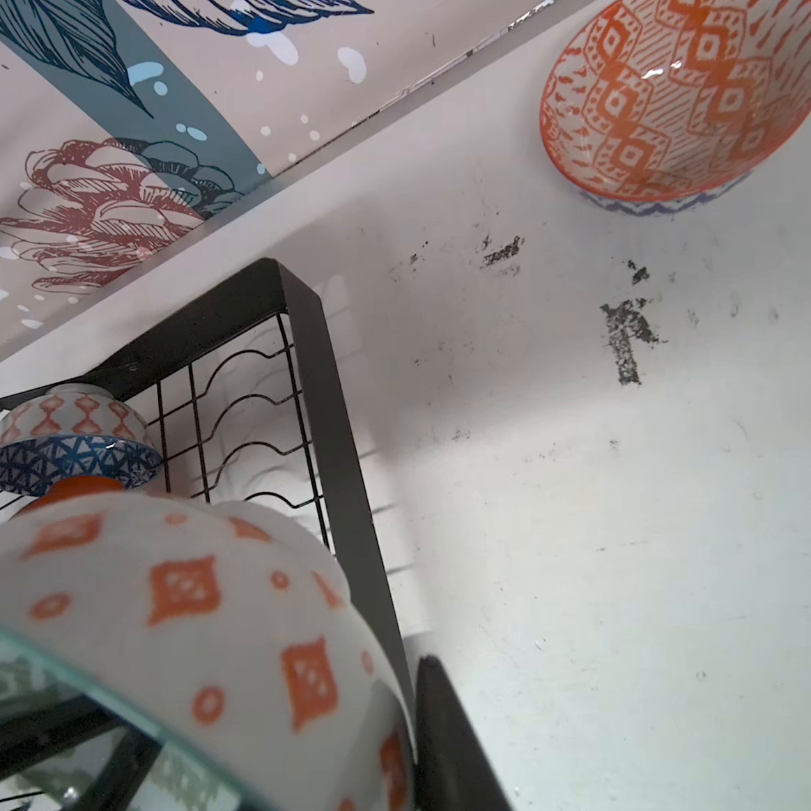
Query: How far away is the orange-red patterned bowl near (683, 85) from the hand's fingertips, in centimetres? No need to be exact.
Result: 32
